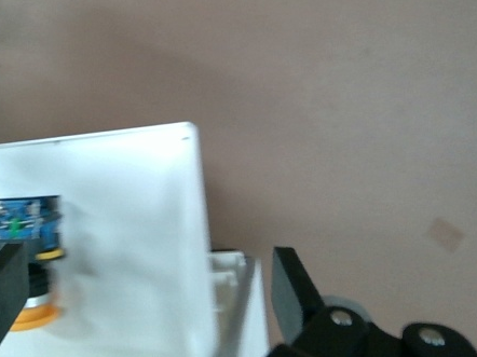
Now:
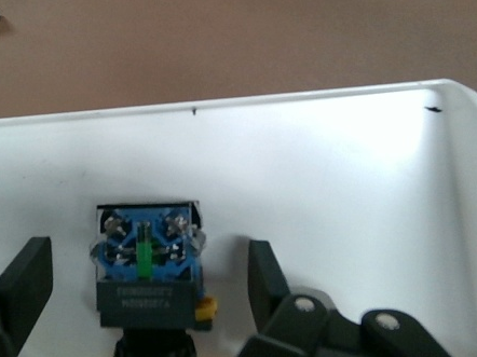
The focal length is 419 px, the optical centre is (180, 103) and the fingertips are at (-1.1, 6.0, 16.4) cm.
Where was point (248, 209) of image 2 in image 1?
[87, 199]
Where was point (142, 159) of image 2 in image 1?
[32, 173]
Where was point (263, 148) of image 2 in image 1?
[96, 167]
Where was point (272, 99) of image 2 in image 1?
[98, 135]
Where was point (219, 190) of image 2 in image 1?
[72, 188]
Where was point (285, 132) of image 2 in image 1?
[108, 157]
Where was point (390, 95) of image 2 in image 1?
[162, 131]
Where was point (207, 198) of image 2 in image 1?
[66, 193]
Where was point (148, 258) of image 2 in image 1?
[15, 226]
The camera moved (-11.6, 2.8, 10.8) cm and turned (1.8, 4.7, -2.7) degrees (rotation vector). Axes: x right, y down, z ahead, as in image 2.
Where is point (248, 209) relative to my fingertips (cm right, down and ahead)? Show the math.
Same point in image 1: (87, 199)
Lens distortion: small
Without the rotation = (87, 199) rotated by (-1.8, -4.7, 2.7) degrees = (44, 210)
Shift in x = 44 − 248 = -204 px
Pixels from centre = 44 − 180 = -136 px
Depth = (focal length × move right − pixels from centre × move ahead) / shift = (419 × (-11.6) − (-136) × 10.8) / (-204) = (-4860.4 − (-1468.8)) / (-204) = -3391.6 / (-204) = 16.6 cm
Right of the camera = (x − centre x) × depth / focal length = (248 − 180) × 16.6 / 419 = 2.7 cm
Down from the camera = (y − centre y) × depth / focal length = (209 − 103) × 16.6 / 419 = 4.2 cm
Offset = (right, down, depth) − fingertips = (2.7, 4.2, 16.6) − (-1.1, 6.0, 16.4) = (3.8, -1.8, 0.2) cm
Between the fingers? maybe
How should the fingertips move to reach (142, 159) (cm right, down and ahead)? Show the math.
Same point in image 1: (32, 173)
Lens distortion: small
Without the rotation = (32, 173) rotated by (-1.8, -4.7, 2.7) degrees = (-12, 181)
Shift in x = -12 − 142 = -154 px
Pixels from centre = -12 − 180 = -192 px
Depth = (focal length × move right − pixels from centre × move ahead) / shift = (419 × (-11.6) − (-192) × 10.8) / (-154) = (-4860.4 − (-2073.6)) / (-154) = -2786.8 / (-154) = 18.1 cm
Right of the camera = (x − centre x) × depth / focal length = (142 − 180) × 18.1 / 419 = -1.6 cm
Down from the camera = (y − centre y) × depth / focal length = (159 − 103) × 18.1 / 419 = 2.4 cm
Offset = (right, down, depth) − fingertips = (-1.6, 2.4, 18.1) − (-1.1, 6.0, 16.4) = (-0.5, -3.6, 1.7) cm
Between the fingers? no
